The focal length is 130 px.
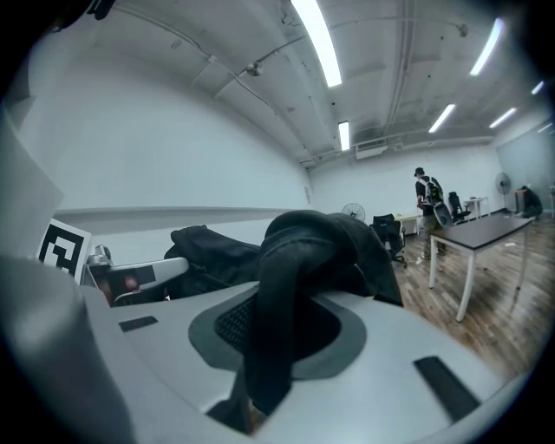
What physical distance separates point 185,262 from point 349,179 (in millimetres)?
4600

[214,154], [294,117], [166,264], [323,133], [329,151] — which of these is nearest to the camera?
[166,264]

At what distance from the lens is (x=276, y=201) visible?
7.324 ft

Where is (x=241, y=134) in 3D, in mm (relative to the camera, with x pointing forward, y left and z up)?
(1743, 570, 1300)

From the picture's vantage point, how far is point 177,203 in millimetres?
907

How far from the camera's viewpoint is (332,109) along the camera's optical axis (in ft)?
7.08

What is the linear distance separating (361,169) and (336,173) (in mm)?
825

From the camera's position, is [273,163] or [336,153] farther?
[336,153]

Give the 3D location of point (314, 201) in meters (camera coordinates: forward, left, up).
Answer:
(4.377, -1.214, 0.641)

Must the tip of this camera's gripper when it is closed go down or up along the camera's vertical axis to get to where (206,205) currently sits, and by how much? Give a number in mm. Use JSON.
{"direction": "up", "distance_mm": 197}

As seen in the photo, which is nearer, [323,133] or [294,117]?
[294,117]

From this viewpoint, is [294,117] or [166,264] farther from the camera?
[294,117]

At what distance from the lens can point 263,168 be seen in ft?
6.83

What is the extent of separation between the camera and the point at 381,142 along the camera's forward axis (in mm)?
2786

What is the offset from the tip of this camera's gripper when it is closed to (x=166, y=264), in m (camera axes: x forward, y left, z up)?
(0.008, 0.117, 0.004)

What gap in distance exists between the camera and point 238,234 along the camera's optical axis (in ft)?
5.18

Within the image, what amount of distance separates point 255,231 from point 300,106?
244.6 centimetres

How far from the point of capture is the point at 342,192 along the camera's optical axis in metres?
3.95

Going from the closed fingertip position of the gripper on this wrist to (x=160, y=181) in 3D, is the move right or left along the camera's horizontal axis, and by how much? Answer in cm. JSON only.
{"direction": "left", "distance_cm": 92.4}

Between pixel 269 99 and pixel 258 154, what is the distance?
1.00 metres

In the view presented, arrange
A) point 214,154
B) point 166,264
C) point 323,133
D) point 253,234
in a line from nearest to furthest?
point 166,264, point 214,154, point 253,234, point 323,133

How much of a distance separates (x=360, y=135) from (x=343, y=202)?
209.0 centimetres

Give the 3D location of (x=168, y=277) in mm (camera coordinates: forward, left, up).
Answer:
(114, 124, -64)

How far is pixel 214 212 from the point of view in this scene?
1346 mm

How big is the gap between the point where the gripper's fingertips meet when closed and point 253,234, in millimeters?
1743

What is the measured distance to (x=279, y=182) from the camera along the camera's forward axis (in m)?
2.49

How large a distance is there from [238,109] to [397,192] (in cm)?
459.4
